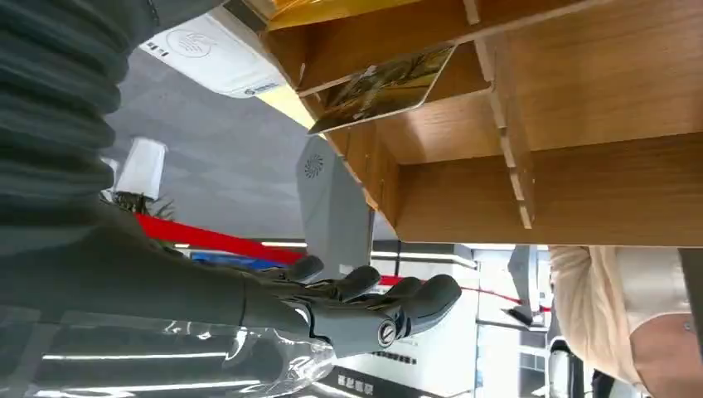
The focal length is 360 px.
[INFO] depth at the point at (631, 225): 191 mm
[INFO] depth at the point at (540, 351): 4372 mm
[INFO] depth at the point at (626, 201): 196 mm
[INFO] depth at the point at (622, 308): 710 mm
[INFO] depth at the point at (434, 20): 149 mm
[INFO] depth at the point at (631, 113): 190 mm
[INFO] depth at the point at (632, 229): 191 mm
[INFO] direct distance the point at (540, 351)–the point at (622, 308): 4380 mm
